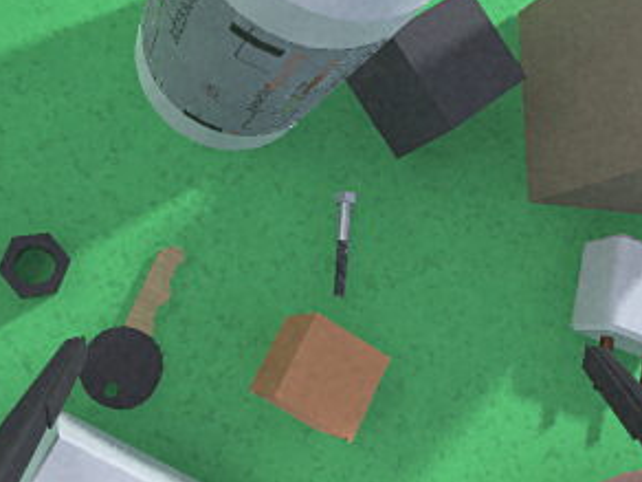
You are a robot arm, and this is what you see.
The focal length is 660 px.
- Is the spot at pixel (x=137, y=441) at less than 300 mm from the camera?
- yes
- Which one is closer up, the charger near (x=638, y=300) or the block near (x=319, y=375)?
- the block
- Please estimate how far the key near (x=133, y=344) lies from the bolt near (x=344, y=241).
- 7.1 cm
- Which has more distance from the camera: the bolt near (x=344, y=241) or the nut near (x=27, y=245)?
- the bolt
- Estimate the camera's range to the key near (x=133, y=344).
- 18.0 cm
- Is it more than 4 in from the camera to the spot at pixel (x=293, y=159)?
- yes
